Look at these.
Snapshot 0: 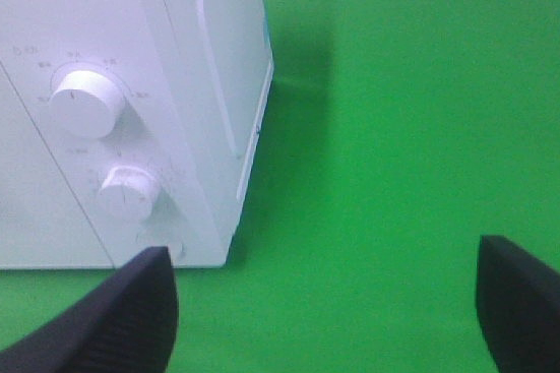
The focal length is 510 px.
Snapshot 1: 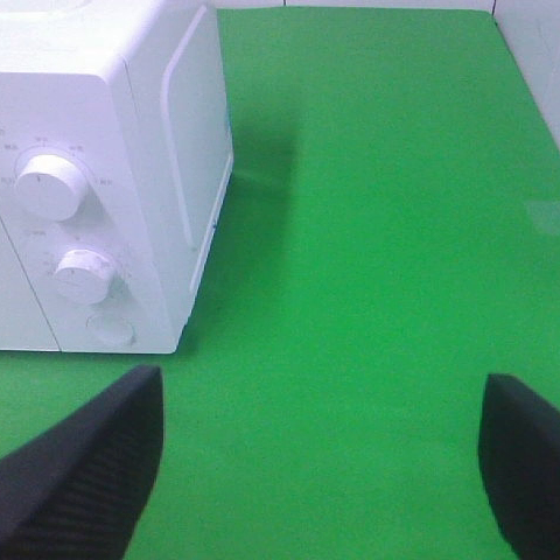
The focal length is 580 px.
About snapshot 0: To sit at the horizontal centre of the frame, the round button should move right.
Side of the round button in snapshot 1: left.
